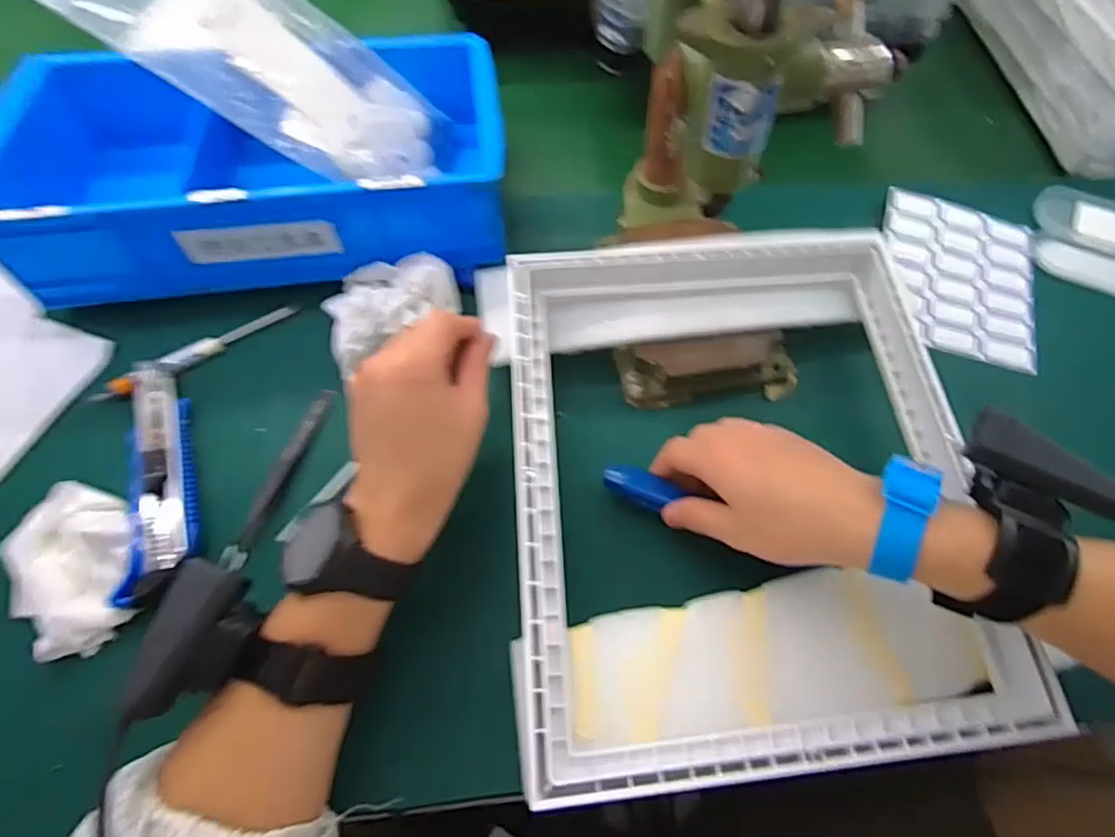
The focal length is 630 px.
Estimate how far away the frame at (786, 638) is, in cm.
38.9
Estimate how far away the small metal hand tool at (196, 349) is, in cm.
46.5
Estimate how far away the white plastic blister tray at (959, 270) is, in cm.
54.4
